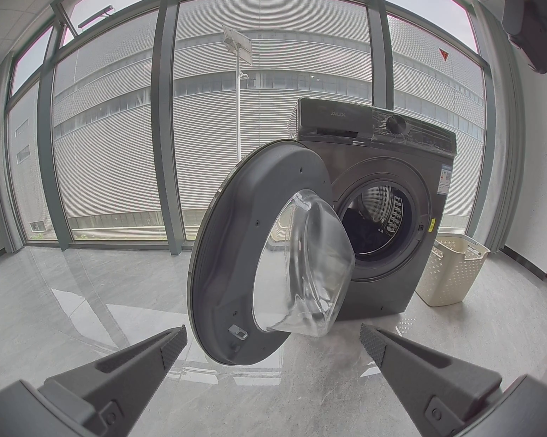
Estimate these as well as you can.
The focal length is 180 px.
pixel [244, 211] z-depth ... 8.0 inches
pixel [393, 316] or pixel [177, 245] nearer camera ... pixel [393, 316]
deeper object, pixel [426, 332] vs pixel [267, 136] ... pixel [267, 136]
pixel [236, 125] z-depth ... 45.6 inches
